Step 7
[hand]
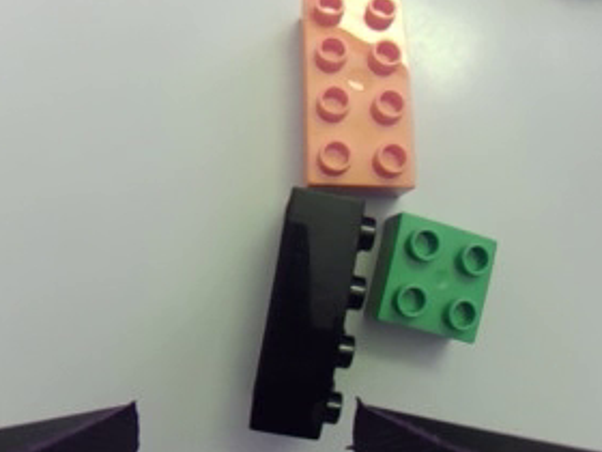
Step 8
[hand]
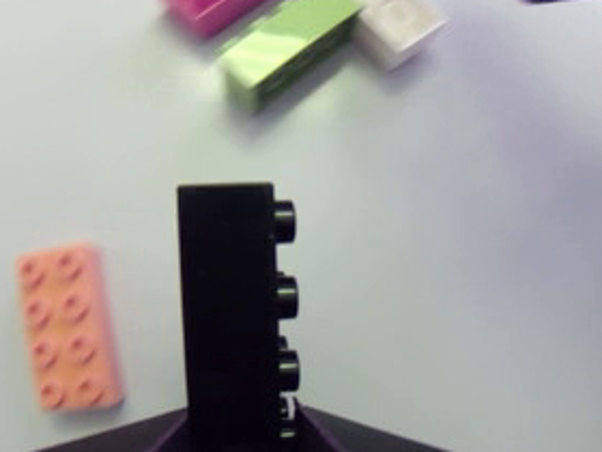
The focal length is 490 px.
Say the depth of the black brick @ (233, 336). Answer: Somewhere near 4.5 inches.
